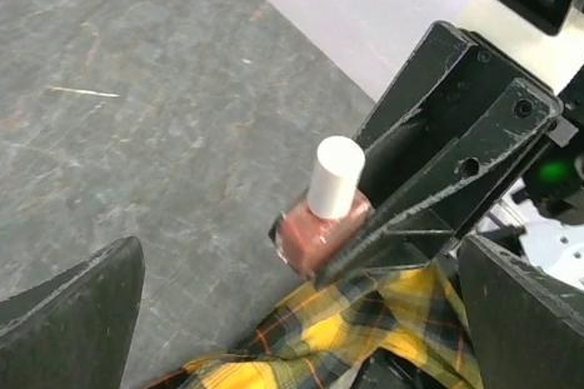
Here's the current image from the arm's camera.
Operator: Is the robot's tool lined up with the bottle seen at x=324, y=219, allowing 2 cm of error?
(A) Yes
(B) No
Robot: (B) No
